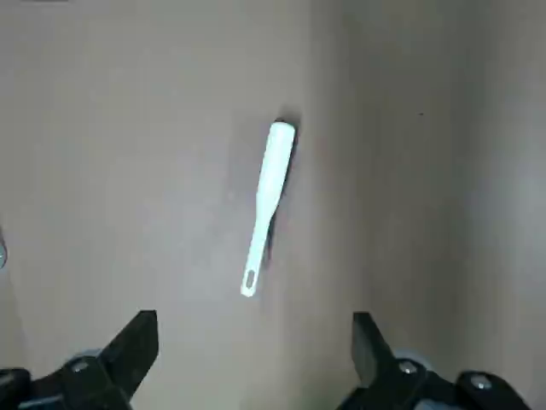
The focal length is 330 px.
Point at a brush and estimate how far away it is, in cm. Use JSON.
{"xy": [267, 200], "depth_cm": 53.4}
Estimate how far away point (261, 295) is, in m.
0.607
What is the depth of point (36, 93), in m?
0.546
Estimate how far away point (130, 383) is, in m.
0.115
